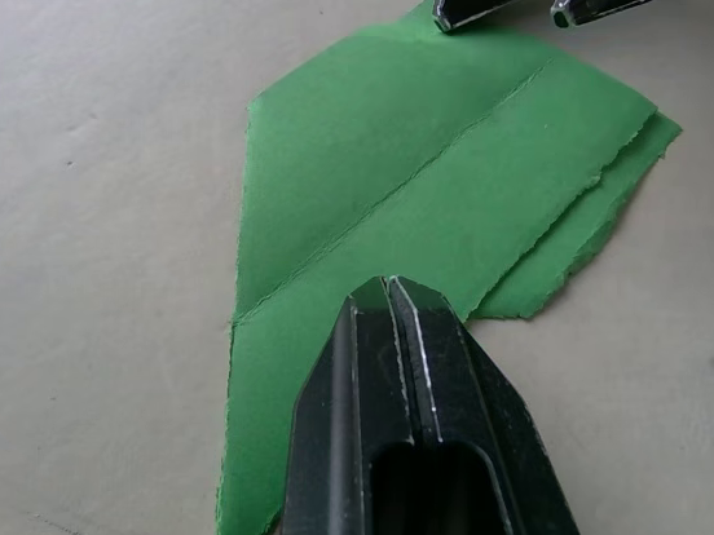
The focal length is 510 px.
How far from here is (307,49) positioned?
0.488 feet

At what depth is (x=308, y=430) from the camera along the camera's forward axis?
6.2cm

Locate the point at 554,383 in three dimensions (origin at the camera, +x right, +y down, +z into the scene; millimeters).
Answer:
(40, 24, 105)

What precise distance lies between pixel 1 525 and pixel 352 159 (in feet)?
0.330

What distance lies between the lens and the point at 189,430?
0.316 feet

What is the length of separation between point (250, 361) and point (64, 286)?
0.153 ft

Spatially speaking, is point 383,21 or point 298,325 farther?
point 383,21

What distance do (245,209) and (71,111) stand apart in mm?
59

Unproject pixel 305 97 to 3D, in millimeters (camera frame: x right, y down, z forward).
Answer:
(-13, -44, 133)

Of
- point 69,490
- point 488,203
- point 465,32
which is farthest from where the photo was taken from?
point 465,32

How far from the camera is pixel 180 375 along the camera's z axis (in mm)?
102

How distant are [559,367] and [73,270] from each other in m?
0.107

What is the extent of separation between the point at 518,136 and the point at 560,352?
55 mm

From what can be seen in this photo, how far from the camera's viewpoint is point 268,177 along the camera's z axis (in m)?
0.121

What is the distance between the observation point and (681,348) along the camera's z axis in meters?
0.110

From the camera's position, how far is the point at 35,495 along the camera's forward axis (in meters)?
0.091

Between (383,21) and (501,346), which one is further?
(383,21)

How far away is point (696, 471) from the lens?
0.099m

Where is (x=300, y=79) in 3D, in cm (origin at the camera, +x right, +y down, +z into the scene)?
(-1.5, -5.1, 13.7)

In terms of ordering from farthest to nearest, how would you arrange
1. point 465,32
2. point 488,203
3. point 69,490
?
point 465,32 → point 488,203 → point 69,490

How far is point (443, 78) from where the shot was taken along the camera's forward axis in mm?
136

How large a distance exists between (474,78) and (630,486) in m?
0.103

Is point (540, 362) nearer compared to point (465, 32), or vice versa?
point (540, 362)
